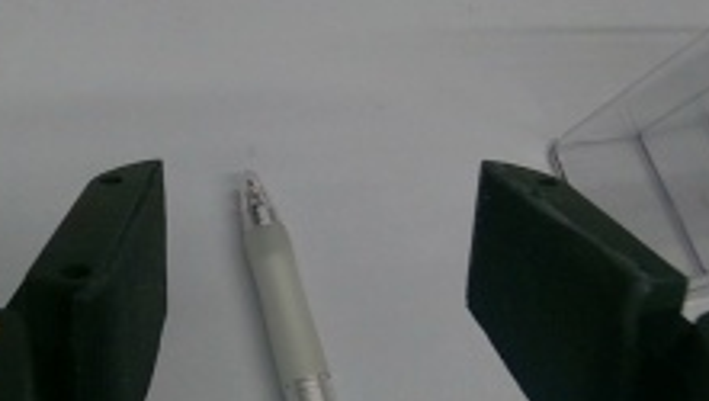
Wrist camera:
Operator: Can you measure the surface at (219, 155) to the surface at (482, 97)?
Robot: Best guess: 0.096 m.
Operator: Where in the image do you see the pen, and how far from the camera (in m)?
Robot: (309, 386), 0.162 m
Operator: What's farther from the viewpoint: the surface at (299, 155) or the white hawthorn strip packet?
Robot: I'd need a view that shows the white hawthorn strip packet, and this one doesn't.
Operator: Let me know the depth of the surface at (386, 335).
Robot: Its depth is about 0.186 m.
